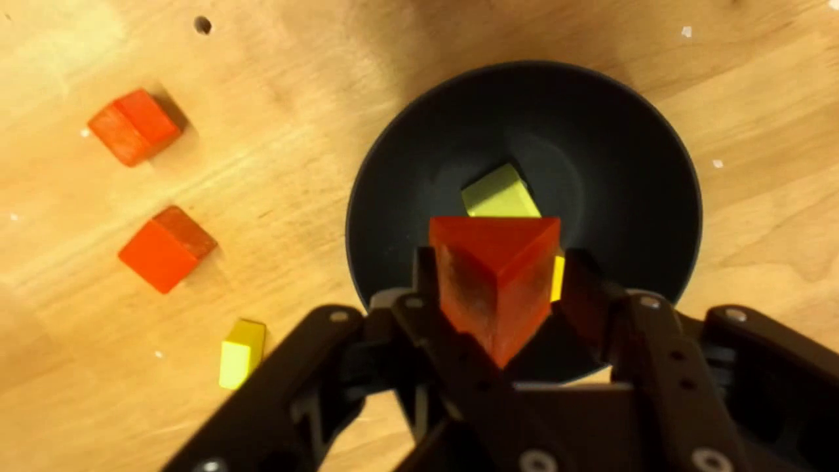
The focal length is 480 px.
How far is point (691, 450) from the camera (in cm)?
7.1
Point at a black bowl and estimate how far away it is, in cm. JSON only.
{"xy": [630, 163], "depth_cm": 25.1}
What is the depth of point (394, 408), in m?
0.359
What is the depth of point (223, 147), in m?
0.292
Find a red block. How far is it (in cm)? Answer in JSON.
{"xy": [496, 240], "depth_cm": 15.5}
